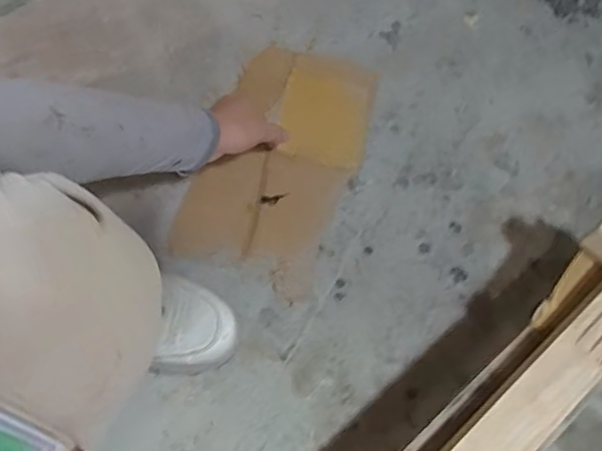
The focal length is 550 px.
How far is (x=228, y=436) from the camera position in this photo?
545mm

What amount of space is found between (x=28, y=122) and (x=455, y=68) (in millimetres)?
572

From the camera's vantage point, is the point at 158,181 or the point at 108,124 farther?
the point at 158,181

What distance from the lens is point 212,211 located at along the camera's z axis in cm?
63.1

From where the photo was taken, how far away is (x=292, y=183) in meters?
0.65

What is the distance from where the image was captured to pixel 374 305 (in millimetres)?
602

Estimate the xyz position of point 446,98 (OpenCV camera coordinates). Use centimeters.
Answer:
(18.9, -16.5, 71.5)

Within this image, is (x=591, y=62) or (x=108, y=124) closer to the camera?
(x=108, y=124)

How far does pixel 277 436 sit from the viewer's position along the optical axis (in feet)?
1.79

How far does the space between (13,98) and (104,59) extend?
0.43m

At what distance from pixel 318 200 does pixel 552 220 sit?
0.28 meters

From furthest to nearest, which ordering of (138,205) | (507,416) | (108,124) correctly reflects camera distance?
(138,205)
(507,416)
(108,124)

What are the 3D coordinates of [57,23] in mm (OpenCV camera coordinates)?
(-326, -271, 736)

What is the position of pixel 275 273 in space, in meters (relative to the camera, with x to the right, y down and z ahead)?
(-0.028, 0.053, 0.605)

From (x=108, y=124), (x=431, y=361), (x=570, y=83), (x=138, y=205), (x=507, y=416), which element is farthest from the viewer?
(x=570, y=83)

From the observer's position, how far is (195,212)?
24.85 inches

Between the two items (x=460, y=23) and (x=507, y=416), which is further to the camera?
(x=460, y=23)

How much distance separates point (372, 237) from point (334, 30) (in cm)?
30.4

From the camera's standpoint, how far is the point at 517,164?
0.68m

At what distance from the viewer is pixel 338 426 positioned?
0.55 metres

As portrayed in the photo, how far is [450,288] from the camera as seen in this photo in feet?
2.01

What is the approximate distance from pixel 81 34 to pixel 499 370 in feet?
2.13

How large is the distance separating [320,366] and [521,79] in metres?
0.47
